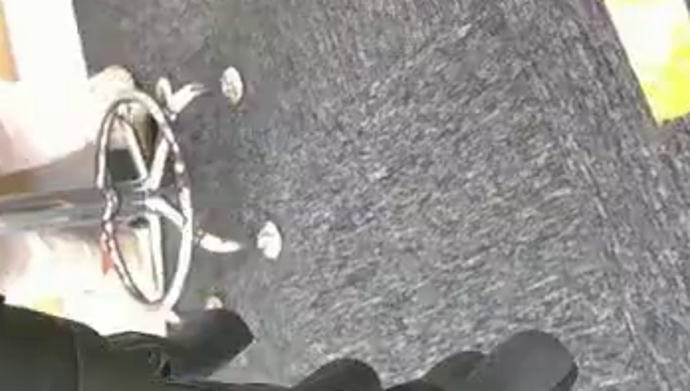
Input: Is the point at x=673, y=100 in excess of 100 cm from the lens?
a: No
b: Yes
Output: a
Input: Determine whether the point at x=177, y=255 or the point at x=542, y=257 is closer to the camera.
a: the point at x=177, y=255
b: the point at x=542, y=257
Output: b
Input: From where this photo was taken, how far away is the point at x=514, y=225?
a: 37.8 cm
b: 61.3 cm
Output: b
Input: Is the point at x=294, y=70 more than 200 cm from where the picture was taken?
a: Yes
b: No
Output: b
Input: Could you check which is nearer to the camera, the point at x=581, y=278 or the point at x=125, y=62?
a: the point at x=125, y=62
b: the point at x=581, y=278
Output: b
